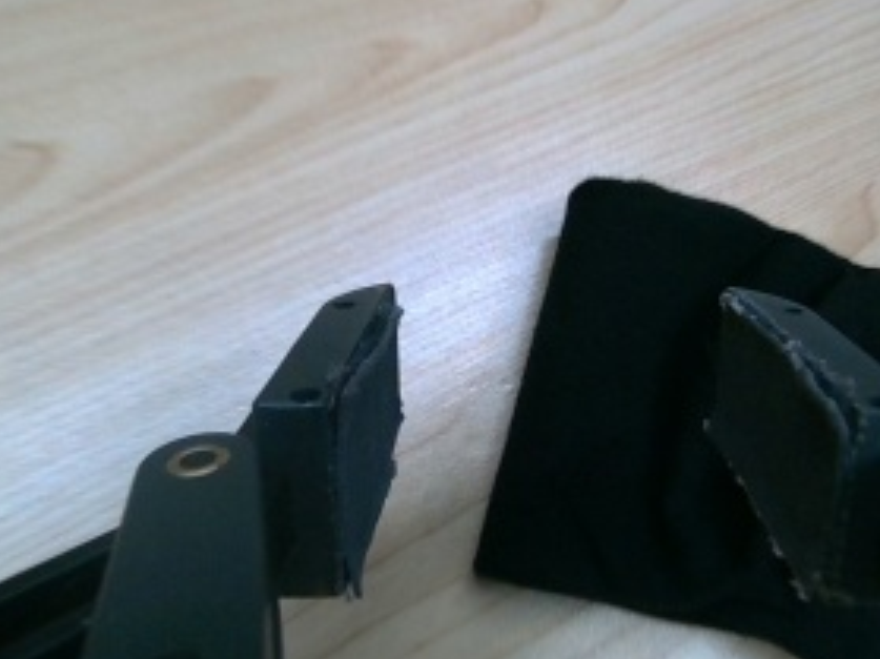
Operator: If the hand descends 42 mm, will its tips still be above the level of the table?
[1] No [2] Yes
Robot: 1
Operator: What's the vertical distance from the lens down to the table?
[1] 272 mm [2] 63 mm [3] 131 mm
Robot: 3
